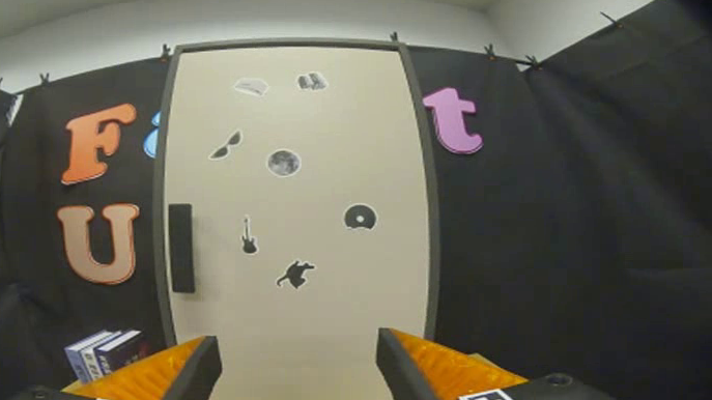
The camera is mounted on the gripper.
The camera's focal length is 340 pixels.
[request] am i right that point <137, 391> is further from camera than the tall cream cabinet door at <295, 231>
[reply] no
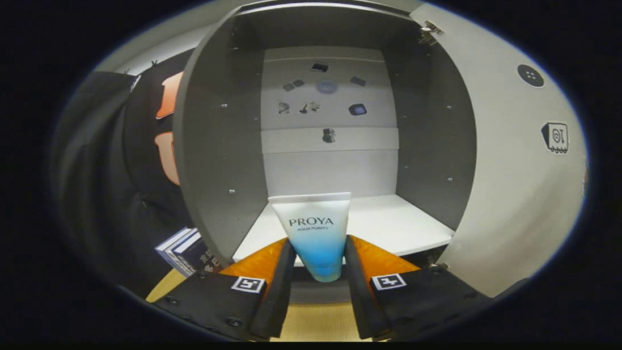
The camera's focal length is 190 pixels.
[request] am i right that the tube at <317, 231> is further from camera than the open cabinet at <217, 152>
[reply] no
